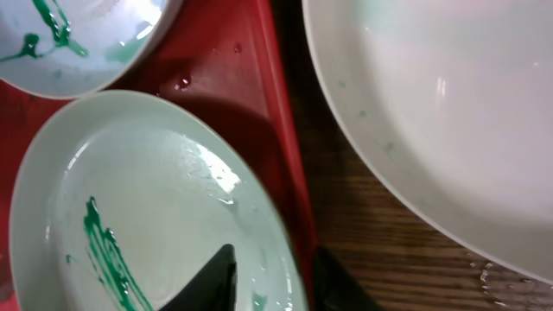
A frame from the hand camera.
Q: Taking the white plate at [122, 150] as the fixed target, in which direction, right or left, must the tray at [212, 69] travel within the frame?
A: Left
Q: On the screen, to get to the white plate at [122, 150], which vertical direction does the tray at [212, 69] need to take?
A: Down
Q: Would the fingertips go beyond being level with the white plate at [122, 150] if the gripper moved 0.1 m the way it points?
A: Yes
